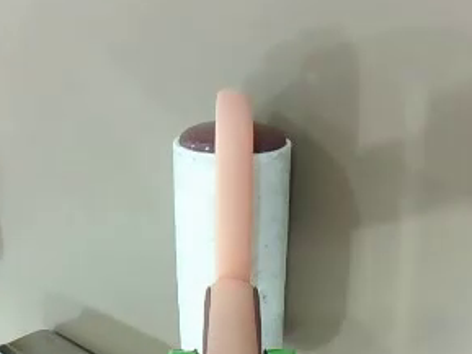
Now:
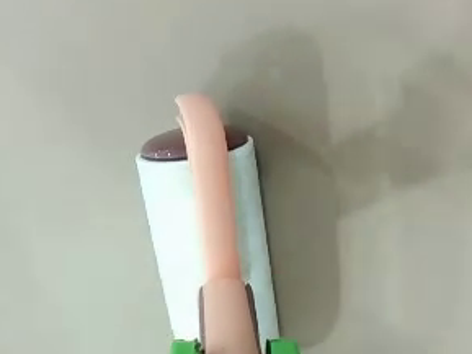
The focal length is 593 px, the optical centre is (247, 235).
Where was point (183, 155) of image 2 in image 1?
moved
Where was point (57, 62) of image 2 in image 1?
out of view
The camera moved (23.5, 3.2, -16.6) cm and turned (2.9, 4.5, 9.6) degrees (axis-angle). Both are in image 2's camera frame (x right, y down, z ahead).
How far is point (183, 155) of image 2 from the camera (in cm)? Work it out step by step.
Same point in image 1: it moved, so can't triangulate
Estimated depth ≈ 19.6 cm
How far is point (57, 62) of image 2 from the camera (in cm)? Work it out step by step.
Same point in image 1: out of view, so can't triangulate
Estimated depth ≈ 28.6 cm
